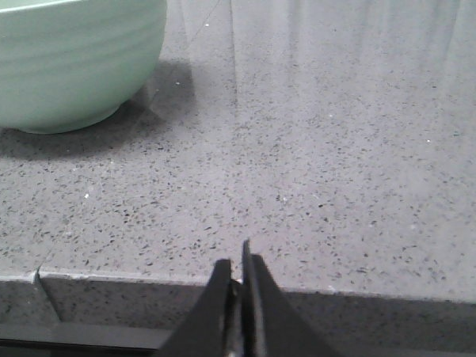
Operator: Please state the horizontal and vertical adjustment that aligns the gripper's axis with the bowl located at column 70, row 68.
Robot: left: 4 in, up: 2 in
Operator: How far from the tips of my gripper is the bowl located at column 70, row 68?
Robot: roughly 7 in
